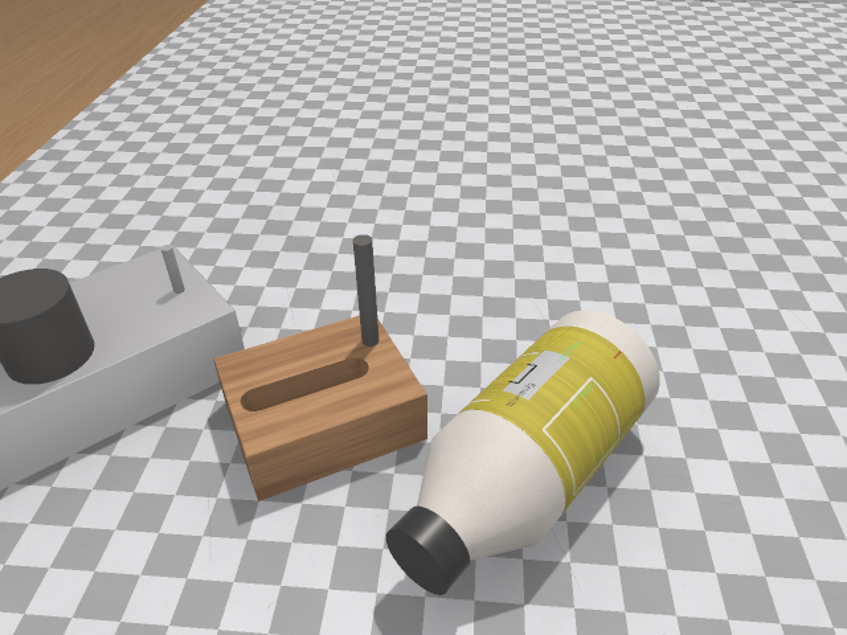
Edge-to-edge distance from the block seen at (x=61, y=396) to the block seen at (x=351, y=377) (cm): 1.6
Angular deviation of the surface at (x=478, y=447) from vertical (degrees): 60
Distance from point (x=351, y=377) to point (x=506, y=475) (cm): 11.3
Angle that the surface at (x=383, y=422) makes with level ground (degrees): 90
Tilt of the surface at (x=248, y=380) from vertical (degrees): 90
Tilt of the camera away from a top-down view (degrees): 50
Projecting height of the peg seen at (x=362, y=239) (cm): 6.0
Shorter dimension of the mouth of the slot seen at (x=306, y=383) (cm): 1.5
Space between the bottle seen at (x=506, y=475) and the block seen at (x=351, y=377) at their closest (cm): 2.1
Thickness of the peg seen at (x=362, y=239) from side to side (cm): 0.9
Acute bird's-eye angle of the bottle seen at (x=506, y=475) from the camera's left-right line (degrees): 50
